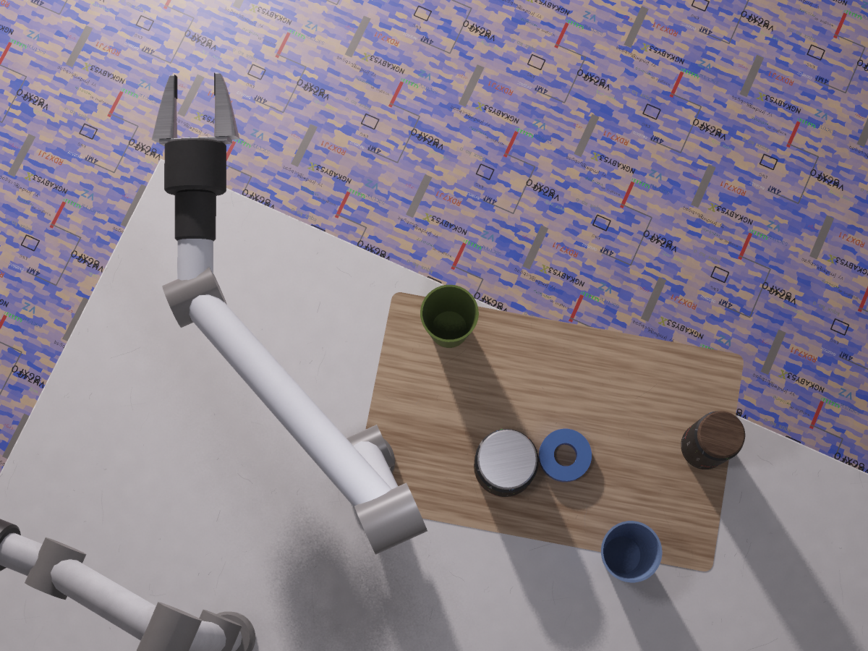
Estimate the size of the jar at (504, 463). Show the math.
True size ≈ 8.9 cm
Edge pixels: (482, 486), (529, 439)
Size in pixels = √((529 − 482)² + (486 − 439)²) = 66 px
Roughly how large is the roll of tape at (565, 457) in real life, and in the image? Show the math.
True size ≈ 7.1 cm
Edge pixels: (565, 429), (565, 481)
Size in pixels = 481 − 429 = 52 px
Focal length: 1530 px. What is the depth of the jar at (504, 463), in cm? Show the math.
Depth = focal length × true size ÷ size in pixels = 1530 × 8.9 ÷ 66 = 206.3 cm
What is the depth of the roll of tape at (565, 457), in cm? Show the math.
Depth = focal length × true size ÷ size in pixels = 1530 × 7.1 ÷ 52 = 208.9 cm
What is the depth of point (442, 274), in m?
2.895
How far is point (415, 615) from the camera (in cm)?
207.2
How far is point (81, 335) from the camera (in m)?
2.148
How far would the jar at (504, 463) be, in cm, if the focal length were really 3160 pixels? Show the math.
Depth = focal length × true size ÷ size in pixels = 3160 × 8.9 ÷ 66 = 426.1 cm
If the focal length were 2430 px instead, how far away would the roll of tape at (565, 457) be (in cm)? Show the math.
Depth = focal length × true size ÷ size in pixels = 2430 × 7.1 ÷ 52 = 331.8 cm
